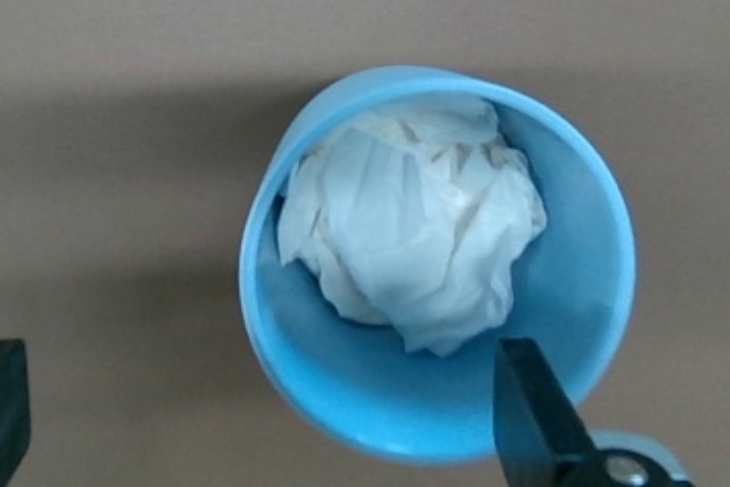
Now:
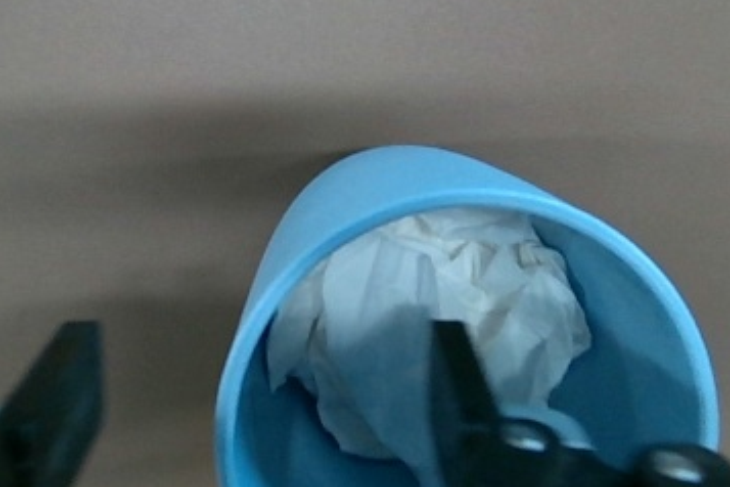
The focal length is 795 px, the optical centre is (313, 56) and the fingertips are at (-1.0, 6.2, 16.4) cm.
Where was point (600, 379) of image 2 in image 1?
[552, 256]
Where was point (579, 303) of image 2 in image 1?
[538, 192]
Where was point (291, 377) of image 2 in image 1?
[297, 257]
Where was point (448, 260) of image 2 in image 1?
[431, 162]
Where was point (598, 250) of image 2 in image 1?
[553, 143]
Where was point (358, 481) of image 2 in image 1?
[356, 340]
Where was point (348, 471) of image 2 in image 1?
[348, 332]
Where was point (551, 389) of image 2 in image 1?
[511, 263]
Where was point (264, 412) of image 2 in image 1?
[278, 285]
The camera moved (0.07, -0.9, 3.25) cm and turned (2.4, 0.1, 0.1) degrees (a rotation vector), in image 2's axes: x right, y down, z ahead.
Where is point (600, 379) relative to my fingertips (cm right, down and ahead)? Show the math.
Match in image 1: (552, 256)
Lens distortion: small
Corrected for the turn = (552, 256) rotated by (-2.4, -0.1, -0.1) degrees = (554, 291)
Shift in y = 291 - 379 = -88 px
Pixels from centre = 291 - 56 = 235 px
Depth = (focal length * move down - pixels from centre * move ahead) / shift = (795 * (-0.9) - 235 * 3.25) / (-88) = (-715.5 - 763.75) / (-88) = -1479.25 / (-88) = 16.8 cm
Right of the camera = (x - centre x) * depth / focal length = (600 - 313) * 16.8 / 795 = 6.1 cm
Down from the camera = (y - centre y) * depth / focal length = (379 - 56) * 16.8 / 795 = 6.8 cm
From the fingertips = (right, down, depth) - fingertips = (6.1, 6.8, 16.8) - (-1.0, 6.2, 16.4) = (7.1, 0.6, 0.4) cm
Would the fingertips close on that exact spot? no
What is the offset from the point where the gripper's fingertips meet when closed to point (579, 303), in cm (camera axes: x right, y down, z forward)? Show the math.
Match in image 1: (538, 192)
Lens distortion: small
Corrected for the turn = (538, 192) rotated by (-2.4, -0.1, -0.1) degrees = (539, 226)
Shift in y = 226 - 303 = -77 px
Pixels from centre = 226 - 56 = 170 px
Depth = (focal length * move down - pixels from centre * move ahead) / shift = (795 * (-0.9) - 170 * 3.25) / (-77) = (-715.5 - 552.5) / (-77) = -1268 / (-77) = 16.5 cm
Right of the camera = (x - centre x) * depth / focal length = (579 - 313) * 16.5 / 795 = 5.5 cm
Down from the camera = (y - centre y) * depth / focal length = (303 - 56) * 16.5 / 795 = 5.1 cm
From the fingertips = (right, down, depth) - fingertips = (5.5, 5.1, 16.5) - (-1.0, 6.2, 16.4) = (6.5, -1.1, 0.1) cm
Would the fingertips close on that exact spot? no
